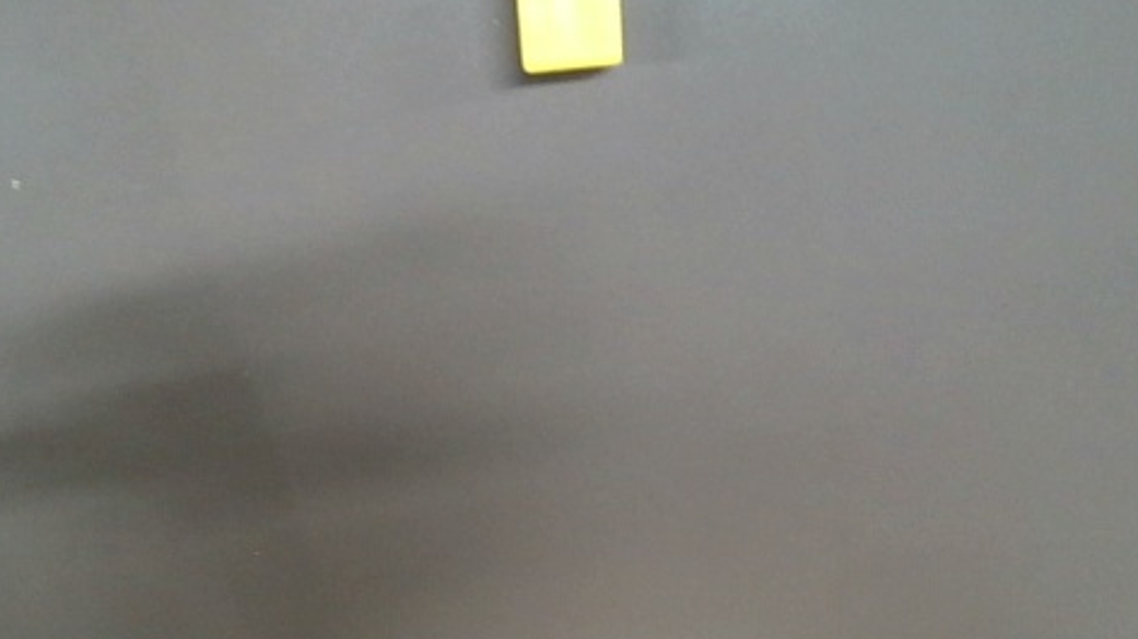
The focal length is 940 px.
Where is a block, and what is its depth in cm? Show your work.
Location: (565, 13)
Edges: (518, 20), (621, 11)
Span in the image = sqrt((621 - 518)^2 + (20 - 11)^2) = 103 px
Physical span ≈ 5.2 cm
Depth = focal length * physical span / span in the image = 940 * 5.2 / 103 = 47.5 cm
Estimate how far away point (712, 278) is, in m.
0.550
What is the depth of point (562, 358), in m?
0.569
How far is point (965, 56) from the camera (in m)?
0.503
